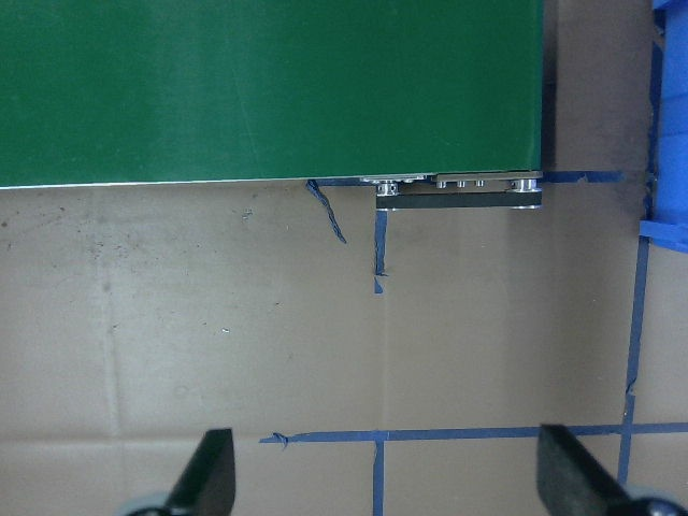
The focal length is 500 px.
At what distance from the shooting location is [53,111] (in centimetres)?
35.6

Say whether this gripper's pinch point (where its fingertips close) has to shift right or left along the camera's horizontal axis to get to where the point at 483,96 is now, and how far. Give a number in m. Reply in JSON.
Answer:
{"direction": "right", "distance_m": 0.087}

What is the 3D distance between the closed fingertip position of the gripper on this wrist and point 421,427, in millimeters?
335

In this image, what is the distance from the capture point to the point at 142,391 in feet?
1.52

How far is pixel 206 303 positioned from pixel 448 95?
27.0cm

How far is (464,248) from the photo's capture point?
17.61 inches

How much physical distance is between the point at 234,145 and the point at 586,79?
30.2 cm

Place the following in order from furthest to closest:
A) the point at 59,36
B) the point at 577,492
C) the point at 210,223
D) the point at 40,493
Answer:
the point at 40,493
the point at 210,223
the point at 59,36
the point at 577,492

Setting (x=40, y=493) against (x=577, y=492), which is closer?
(x=577, y=492)

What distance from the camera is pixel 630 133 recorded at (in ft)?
1.43

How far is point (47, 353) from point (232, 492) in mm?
392

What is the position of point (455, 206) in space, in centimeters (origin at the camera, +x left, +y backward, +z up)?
(-8.4, -38.4, 3.9)

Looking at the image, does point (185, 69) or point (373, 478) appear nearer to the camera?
point (185, 69)

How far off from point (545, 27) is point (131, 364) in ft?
1.54

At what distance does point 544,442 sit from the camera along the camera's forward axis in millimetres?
140

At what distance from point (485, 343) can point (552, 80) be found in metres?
0.24

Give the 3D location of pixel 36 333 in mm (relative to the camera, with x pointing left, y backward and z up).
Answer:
(281, -452, -69)

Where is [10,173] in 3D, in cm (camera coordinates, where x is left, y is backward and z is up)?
(24.4, -36.1, 6.1)

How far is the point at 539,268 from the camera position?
0.45 meters

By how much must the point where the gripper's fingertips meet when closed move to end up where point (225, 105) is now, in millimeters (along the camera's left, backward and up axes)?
(98, -198, 167)

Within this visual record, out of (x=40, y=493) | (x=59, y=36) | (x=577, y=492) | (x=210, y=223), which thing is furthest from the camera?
(x=40, y=493)

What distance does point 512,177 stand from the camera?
0.36 metres

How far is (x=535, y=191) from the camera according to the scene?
36.9cm

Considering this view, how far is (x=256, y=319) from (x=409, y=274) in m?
0.14

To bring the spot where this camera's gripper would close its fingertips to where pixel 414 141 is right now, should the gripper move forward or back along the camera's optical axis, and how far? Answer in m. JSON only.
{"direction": "forward", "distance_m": 0.202}

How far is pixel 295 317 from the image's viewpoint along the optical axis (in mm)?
455
